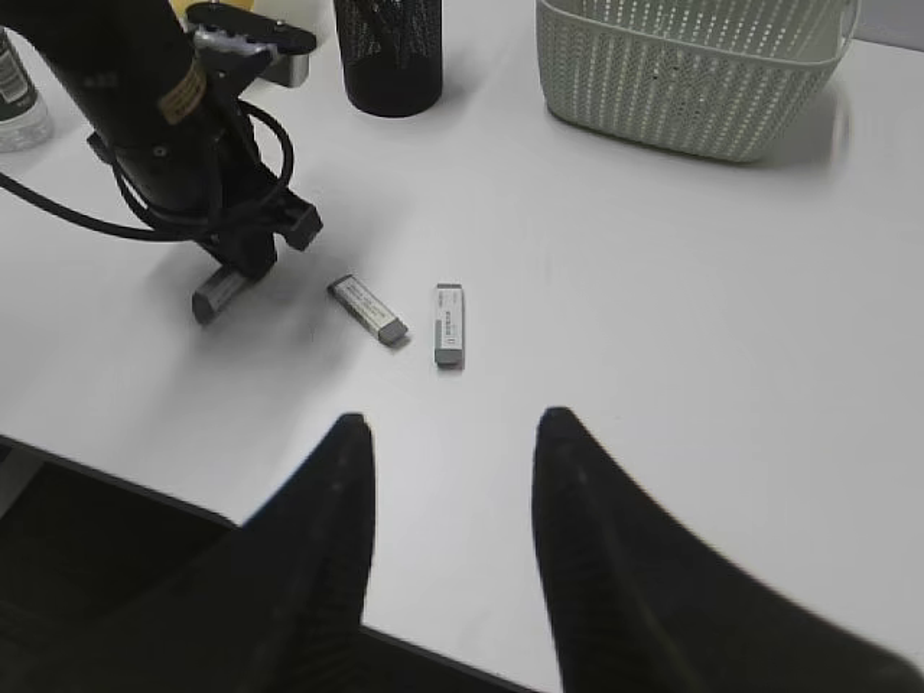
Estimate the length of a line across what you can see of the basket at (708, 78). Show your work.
Real size ~ 17.5 cm
Edge pixels: (542, 80), (826, 80)
Size in the image = 826 - 542 = 284 px
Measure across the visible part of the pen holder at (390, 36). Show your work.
Real size ~ 6.8 cm
Edge pixels: (342, 58), (441, 58)
Size in the image = 441 - 342 = 99 px
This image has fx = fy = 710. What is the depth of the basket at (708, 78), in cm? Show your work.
Distance = focal length * real size / size in the image = 710 * 17.5 / 284 = 43.8 cm
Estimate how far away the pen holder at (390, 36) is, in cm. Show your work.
Distance = focal length * real size / size in the image = 710 * 6.8 / 99 = 48.8 cm
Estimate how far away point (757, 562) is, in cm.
32.1
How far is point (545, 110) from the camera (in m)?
0.517
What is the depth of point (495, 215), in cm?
45.4
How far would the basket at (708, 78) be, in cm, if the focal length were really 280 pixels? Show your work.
Distance = focal length * real size / size in the image = 280 * 17.5 / 284 = 17.3 cm
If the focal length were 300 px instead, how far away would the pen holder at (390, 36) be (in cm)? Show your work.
Distance = focal length * real size / size in the image = 300 * 6.8 / 99 = 20.6 cm
